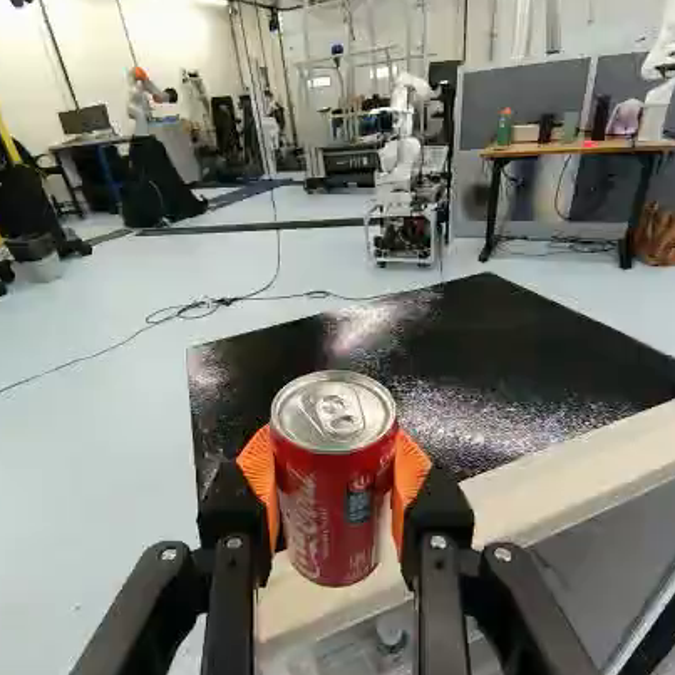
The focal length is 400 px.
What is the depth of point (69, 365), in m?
2.178
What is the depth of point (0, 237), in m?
3.982
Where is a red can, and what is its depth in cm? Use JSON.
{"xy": [332, 416], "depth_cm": 16.8}
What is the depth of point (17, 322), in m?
2.792
